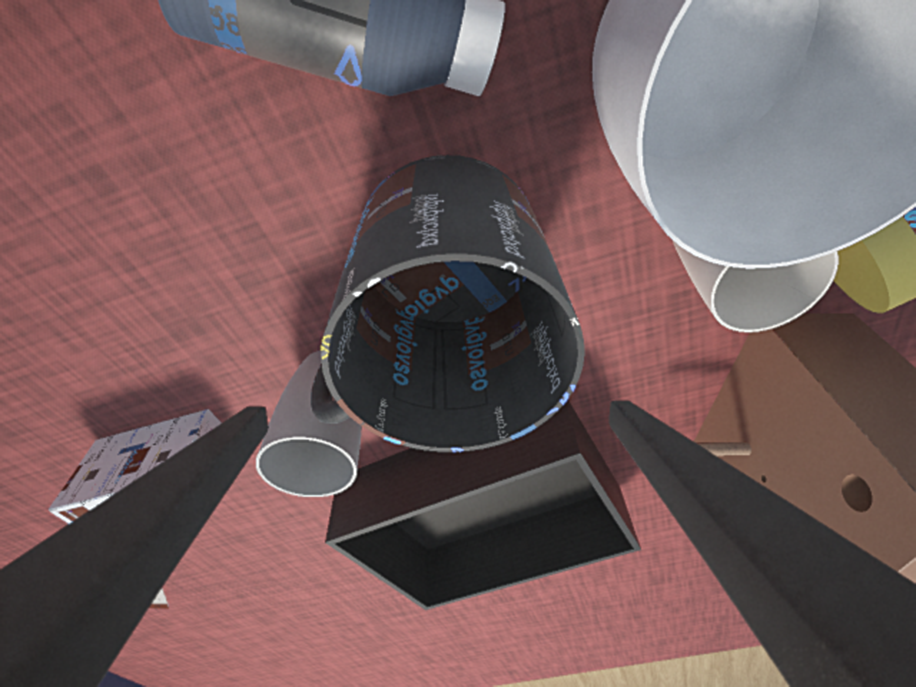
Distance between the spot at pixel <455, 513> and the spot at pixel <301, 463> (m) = 0.173
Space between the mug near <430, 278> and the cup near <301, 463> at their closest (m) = 0.010
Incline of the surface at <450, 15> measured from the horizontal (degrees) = 39
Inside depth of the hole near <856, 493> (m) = 0.011
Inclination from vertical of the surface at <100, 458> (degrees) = 0
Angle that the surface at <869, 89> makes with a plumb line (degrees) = 6
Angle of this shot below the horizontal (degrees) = 51
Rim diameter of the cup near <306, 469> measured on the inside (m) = 0.047
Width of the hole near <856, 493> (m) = 0.016
